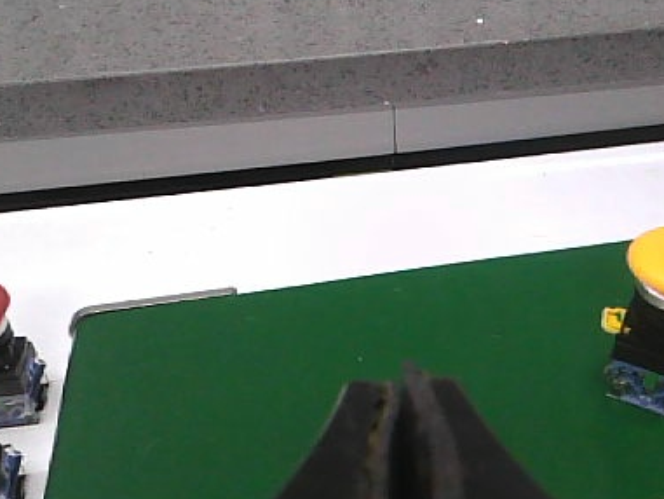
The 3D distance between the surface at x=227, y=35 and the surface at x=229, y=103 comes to 5.0 centimeters.
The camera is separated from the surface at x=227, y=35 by 57.9 centimeters.
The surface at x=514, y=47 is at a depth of 54.9 centimeters.
